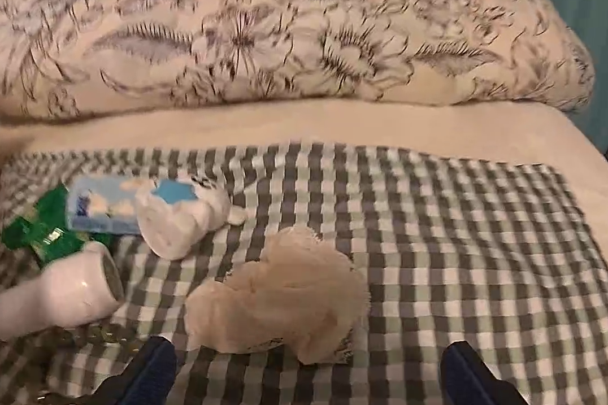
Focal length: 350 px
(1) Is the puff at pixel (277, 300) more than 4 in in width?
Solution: No.
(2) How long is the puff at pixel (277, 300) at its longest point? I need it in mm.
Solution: About 90 mm.
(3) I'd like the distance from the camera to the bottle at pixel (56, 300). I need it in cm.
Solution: About 16 cm.
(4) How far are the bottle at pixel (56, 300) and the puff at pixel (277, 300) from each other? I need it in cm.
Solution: About 13 cm.
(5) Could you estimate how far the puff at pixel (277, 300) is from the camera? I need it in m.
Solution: About 0.16 m.
